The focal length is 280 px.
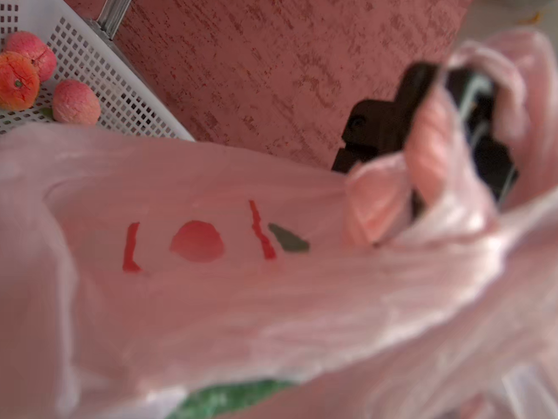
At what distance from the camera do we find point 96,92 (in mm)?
415

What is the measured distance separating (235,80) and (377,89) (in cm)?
31.0

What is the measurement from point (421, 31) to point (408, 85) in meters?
0.641

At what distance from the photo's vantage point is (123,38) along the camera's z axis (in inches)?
26.51

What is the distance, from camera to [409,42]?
0.595 m

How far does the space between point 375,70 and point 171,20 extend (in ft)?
1.544

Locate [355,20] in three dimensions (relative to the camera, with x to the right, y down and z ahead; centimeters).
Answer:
(13.9, -34.2, 59.3)

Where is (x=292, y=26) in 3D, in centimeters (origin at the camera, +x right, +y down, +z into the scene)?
(2.2, -35.7, 61.1)

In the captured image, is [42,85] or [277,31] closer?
[42,85]

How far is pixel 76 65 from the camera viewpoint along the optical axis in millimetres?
398

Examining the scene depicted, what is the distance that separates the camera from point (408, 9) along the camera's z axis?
0.575 meters

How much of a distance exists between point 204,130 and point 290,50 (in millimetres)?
273

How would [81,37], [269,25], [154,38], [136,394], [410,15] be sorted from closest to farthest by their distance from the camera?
[136,394] → [81,37] → [410,15] → [269,25] → [154,38]

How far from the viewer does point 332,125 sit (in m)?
0.675

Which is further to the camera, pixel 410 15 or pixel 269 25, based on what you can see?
pixel 269 25

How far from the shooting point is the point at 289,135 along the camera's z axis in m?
0.700

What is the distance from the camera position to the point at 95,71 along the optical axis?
1.326 feet

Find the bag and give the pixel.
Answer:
(198, 267)
